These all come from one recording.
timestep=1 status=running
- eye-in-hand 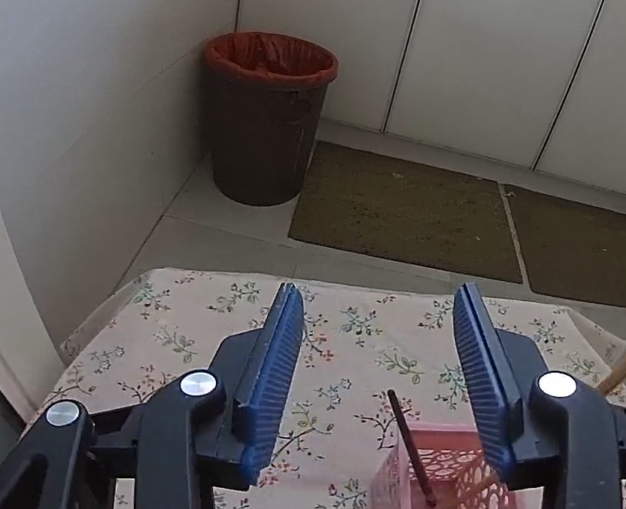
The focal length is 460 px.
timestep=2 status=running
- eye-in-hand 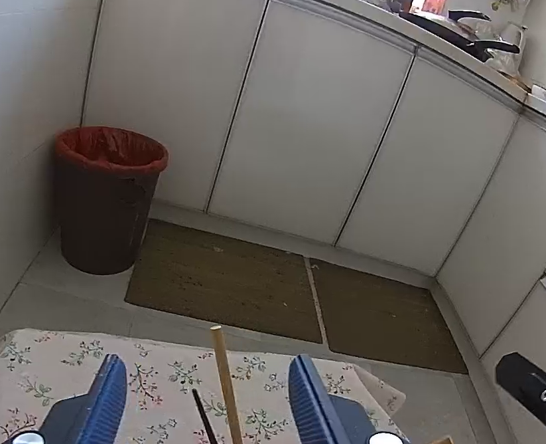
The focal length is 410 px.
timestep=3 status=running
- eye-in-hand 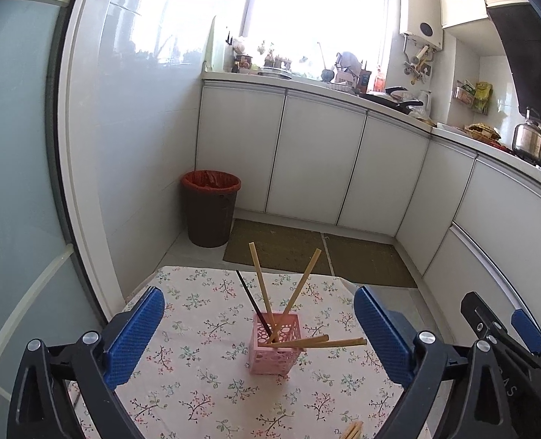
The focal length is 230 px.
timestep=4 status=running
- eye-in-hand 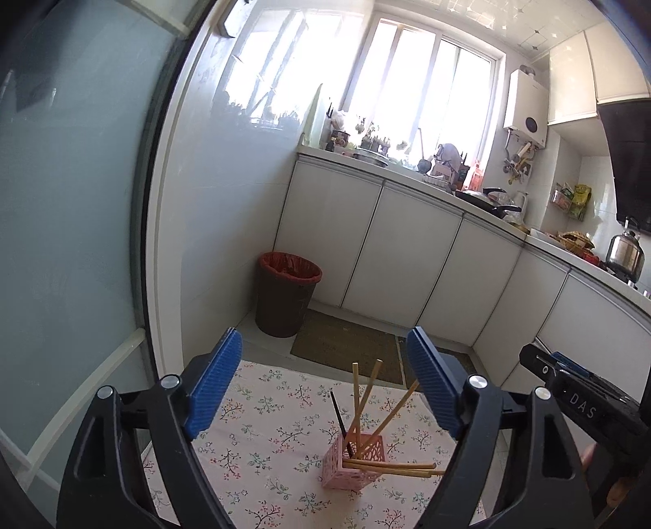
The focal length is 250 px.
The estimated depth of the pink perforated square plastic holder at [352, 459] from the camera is 11 inches.
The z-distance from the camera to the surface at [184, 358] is 24 inches.
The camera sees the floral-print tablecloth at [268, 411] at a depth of 16 inches.
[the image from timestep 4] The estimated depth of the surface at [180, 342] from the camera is 14 inches.
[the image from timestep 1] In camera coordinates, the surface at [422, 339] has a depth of 17 inches.
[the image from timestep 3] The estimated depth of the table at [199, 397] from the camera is 11 inches.
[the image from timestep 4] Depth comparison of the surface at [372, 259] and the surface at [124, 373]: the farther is the surface at [372, 259].
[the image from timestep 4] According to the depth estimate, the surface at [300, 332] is 43 inches from the camera.
